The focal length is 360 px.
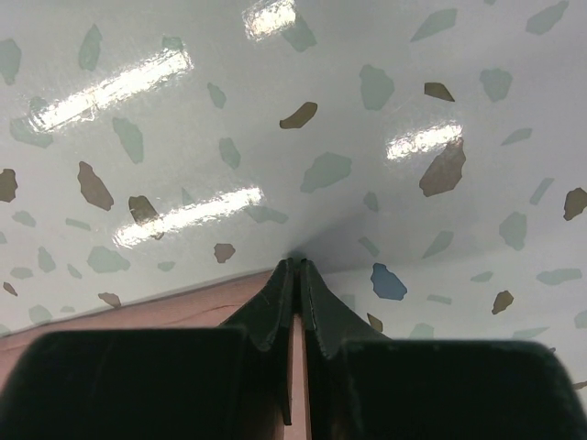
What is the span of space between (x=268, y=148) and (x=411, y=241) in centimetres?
6.6

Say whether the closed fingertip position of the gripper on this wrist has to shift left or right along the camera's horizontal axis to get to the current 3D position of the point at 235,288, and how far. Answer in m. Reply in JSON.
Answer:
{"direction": "left", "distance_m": 0.028}

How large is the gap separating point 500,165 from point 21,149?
177 millimetres

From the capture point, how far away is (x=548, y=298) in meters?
0.15

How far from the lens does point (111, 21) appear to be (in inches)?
4.42

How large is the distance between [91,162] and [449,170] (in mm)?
133

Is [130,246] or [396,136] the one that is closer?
[396,136]

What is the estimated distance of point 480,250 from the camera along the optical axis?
141 millimetres

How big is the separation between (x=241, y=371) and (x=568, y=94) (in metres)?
0.13

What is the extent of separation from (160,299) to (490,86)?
15.7 centimetres

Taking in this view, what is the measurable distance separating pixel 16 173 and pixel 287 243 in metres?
0.11

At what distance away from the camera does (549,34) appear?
10.4cm

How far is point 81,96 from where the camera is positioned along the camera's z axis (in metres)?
0.12

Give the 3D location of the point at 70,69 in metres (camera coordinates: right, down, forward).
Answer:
(-0.078, -0.053, 0.121)

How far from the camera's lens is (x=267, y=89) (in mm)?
118

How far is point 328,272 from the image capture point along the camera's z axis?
0.15 metres

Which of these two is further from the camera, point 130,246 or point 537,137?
point 130,246

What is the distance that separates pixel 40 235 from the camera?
15.6 centimetres

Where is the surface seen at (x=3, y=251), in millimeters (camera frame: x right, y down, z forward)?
(-136, 12, 163)

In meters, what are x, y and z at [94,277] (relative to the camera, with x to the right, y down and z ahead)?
(-0.096, 0.024, 0.165)

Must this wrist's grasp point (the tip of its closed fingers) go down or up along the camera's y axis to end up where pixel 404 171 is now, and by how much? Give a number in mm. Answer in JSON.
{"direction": "up", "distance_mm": 37}

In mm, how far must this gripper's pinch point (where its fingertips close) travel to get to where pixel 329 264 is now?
14

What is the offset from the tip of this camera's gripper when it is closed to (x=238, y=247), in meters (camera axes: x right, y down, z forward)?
(-0.025, -0.009, 0.001)

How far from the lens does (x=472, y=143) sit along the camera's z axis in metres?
0.12
